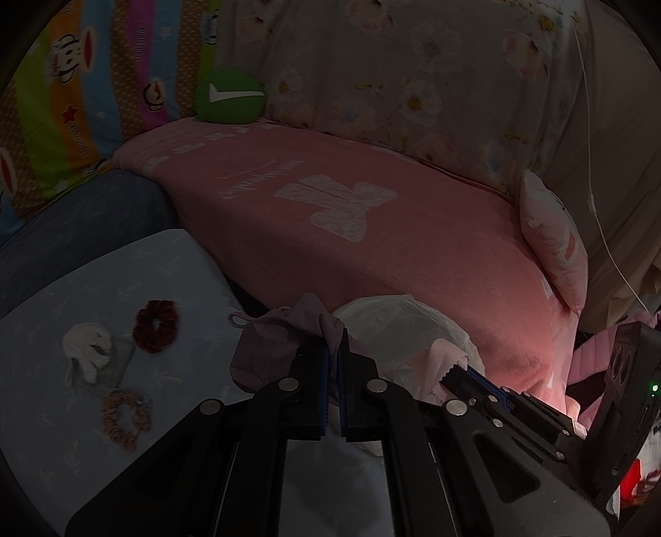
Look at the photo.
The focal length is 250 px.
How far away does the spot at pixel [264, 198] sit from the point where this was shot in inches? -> Its depth is about 19.2 inches.
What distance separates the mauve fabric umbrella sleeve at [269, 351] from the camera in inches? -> Around 5.0 inches.
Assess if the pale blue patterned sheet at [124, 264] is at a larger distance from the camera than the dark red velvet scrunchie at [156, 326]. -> Yes.
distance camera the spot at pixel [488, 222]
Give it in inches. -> The depth is 23.9 inches.
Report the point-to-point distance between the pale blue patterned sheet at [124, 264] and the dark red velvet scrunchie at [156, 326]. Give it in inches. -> Estimated: 7.0 inches.
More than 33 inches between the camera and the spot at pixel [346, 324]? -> No.
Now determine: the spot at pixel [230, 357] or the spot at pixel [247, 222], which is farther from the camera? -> the spot at pixel [247, 222]
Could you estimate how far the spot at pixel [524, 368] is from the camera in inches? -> Somewhere near 13.6 inches.
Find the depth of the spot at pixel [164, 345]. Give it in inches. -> About 10.3 inches from the camera.
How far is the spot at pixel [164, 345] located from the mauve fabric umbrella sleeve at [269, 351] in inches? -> It's about 9.3 inches.
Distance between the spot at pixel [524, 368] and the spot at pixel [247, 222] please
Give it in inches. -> Best guess: 23.5 inches.
